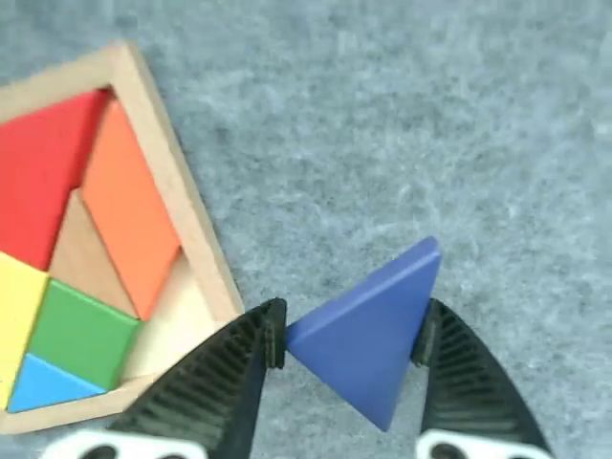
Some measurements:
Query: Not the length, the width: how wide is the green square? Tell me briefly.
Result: 36 mm, roughly.
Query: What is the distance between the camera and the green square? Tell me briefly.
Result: I'd estimate 162 mm.
